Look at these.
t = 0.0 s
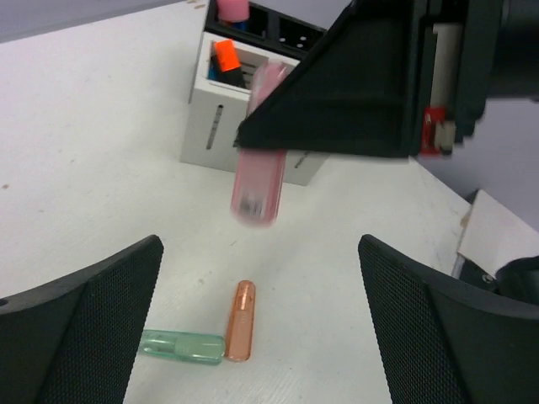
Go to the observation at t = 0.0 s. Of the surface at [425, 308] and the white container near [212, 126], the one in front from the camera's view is the surface at [425, 308].
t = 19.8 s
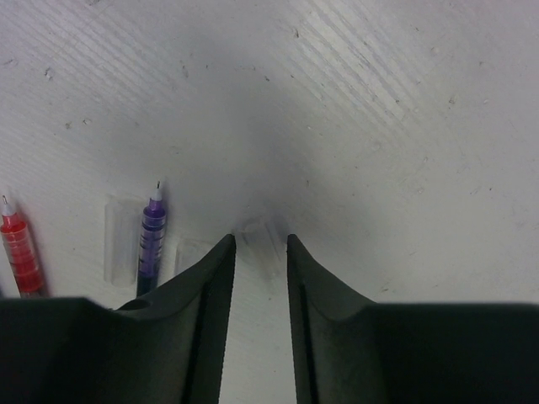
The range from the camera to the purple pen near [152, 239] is 14.4 centimetres.
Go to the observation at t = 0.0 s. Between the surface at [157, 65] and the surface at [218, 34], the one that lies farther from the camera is the surface at [157, 65].
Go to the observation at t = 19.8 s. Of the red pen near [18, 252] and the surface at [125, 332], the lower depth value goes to the surface at [125, 332].
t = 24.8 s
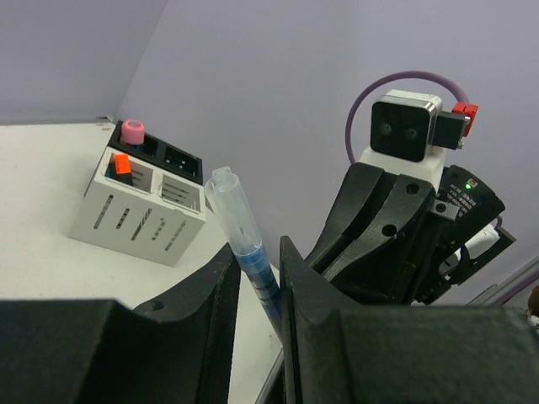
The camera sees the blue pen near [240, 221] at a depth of 10.8 centimetres.
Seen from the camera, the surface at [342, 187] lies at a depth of 22.1 centimetres.
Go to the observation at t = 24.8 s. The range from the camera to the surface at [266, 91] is 78.7 centimetres.
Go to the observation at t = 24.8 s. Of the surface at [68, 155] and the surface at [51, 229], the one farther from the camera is the surface at [68, 155].
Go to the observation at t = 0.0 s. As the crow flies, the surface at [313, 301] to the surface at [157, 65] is 43.9 centimetres.
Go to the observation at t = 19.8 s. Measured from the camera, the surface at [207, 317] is 8.5 centimetres away.
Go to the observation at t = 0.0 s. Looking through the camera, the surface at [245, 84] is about 41.2 centimetres away.
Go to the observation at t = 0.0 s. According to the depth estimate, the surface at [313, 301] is 40.0 centimetres from the camera.
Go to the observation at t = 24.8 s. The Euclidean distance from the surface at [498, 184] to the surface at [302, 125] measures 43.2 centimetres.
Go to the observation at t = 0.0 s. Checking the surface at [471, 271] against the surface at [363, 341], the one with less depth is the surface at [363, 341].
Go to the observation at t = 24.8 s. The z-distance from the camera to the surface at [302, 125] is 77.3 centimetres.
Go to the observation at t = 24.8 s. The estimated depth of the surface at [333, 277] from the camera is 17.0 centimetres.
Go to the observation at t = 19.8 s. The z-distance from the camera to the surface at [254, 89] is 11.9 centimetres.
